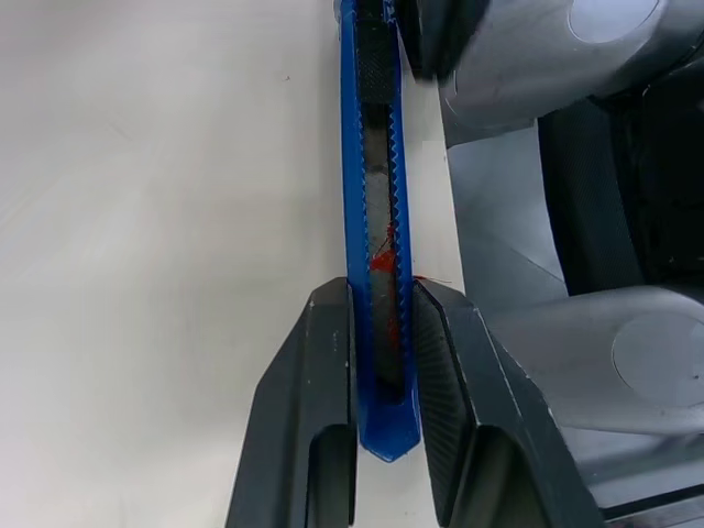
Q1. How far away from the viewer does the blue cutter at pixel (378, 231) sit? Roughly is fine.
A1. The camera is 0.10 m from the blue cutter at pixel (378, 231).

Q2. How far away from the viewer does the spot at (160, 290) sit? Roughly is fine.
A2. The camera is 0.10 m from the spot at (160, 290).

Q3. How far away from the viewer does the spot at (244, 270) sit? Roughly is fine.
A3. The camera is 0.10 m from the spot at (244, 270).

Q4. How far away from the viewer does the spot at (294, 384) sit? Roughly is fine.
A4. The camera is 0.07 m from the spot at (294, 384).

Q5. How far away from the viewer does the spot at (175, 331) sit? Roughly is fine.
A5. The camera is 0.10 m from the spot at (175, 331).

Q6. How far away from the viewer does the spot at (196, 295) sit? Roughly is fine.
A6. The camera is 0.10 m from the spot at (196, 295).

